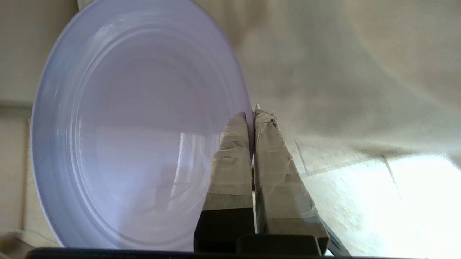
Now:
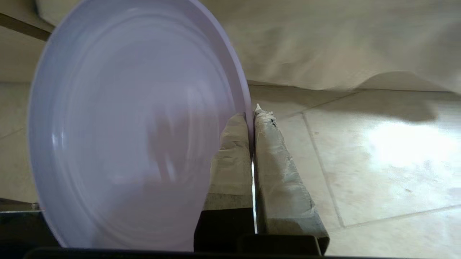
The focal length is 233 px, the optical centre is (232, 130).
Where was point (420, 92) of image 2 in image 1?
out of view
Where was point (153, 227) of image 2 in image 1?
out of view
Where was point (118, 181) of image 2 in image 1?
out of view
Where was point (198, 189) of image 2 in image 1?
out of view
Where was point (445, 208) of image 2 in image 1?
out of view
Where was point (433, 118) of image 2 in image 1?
out of view
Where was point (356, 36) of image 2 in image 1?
out of view
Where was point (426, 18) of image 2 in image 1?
out of view
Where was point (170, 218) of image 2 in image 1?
out of view
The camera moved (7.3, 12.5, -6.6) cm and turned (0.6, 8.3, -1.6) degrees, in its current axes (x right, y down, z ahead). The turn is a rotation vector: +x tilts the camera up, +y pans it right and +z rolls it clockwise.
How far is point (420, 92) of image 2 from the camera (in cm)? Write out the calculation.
In image 1: out of view, so can't triangulate
Depth ≈ 55.4 cm
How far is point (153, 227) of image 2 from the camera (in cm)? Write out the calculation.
In image 1: out of view, so can't triangulate
Depth ≈ 17.4 cm
